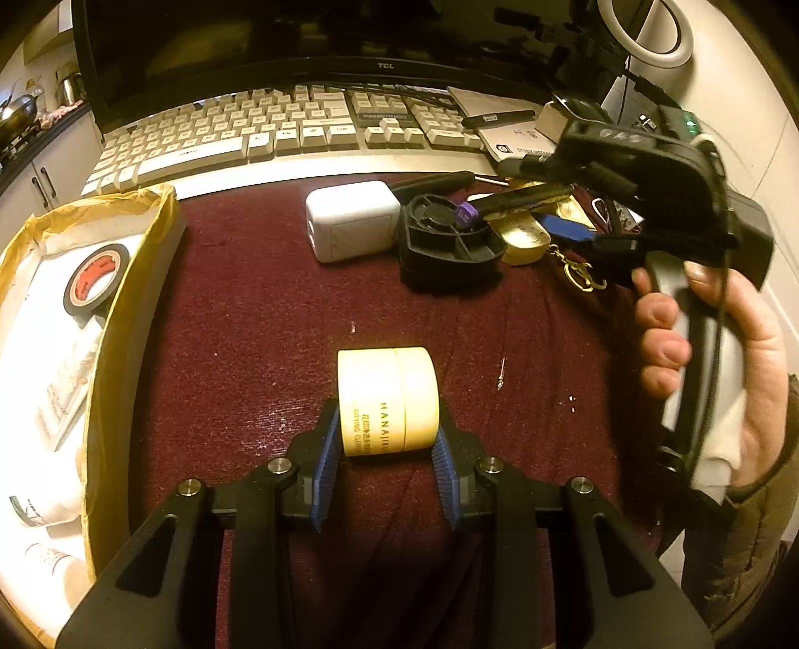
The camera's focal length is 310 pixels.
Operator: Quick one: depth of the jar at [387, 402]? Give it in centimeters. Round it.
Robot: 10 cm
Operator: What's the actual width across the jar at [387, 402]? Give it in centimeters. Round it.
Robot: 3 cm
